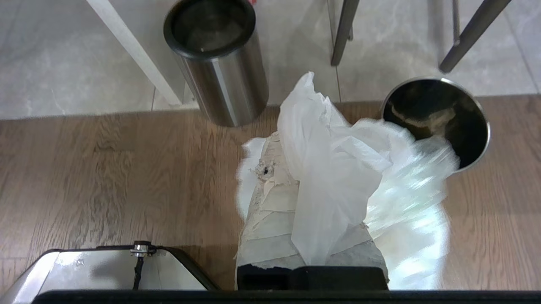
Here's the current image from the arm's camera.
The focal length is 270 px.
The tipped bin located at (x=439, y=118) appears at a camera distance of 592 millimeters.
Out of the surface at (x=399, y=50) and the surface at (x=175, y=51), closest to the camera is the surface at (x=175, y=51).
The distance separating the tipped bin located at (x=439, y=118) and the surface at (x=463, y=79) is roughly 417 millimeters.
From where the picture was taken, the surface at (x=60, y=91) is about 929 millimeters away.
